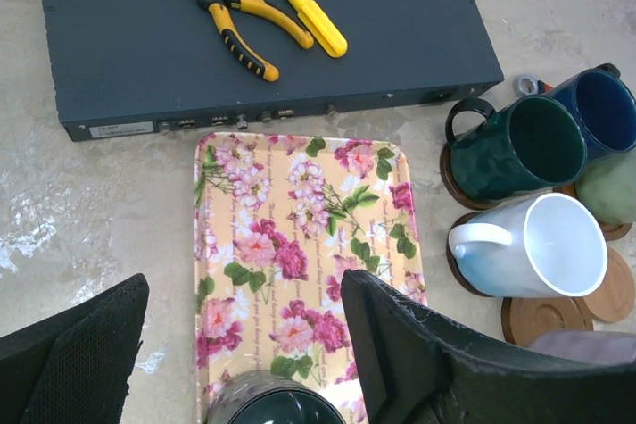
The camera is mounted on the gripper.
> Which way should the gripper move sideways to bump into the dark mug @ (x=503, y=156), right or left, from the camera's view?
Right
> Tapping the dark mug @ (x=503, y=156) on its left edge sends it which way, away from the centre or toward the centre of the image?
Away from the centre
